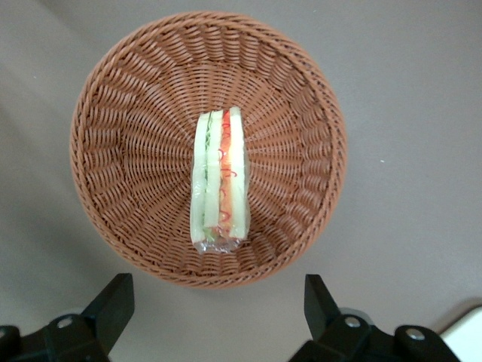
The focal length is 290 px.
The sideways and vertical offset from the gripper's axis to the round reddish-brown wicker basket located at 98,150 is 150 mm to the left and 63 mm up.
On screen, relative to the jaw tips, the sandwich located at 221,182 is higher.
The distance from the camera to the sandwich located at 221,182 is 271 mm.
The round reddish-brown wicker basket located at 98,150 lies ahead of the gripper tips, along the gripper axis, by 178 mm.
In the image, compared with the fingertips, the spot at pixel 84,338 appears lower.
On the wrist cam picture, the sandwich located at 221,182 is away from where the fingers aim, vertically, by 36 mm up.
